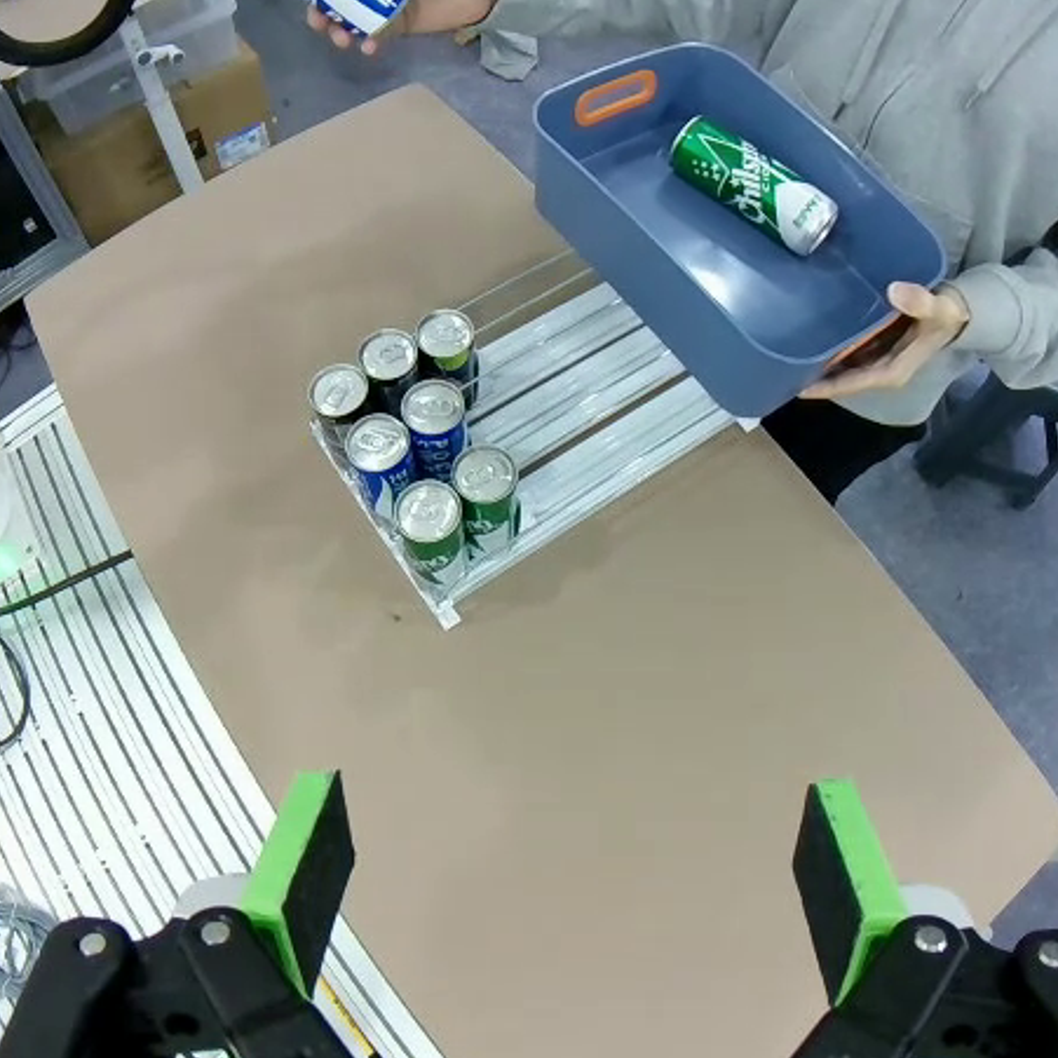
the blue can at pixel 381,456_width:
2 in.
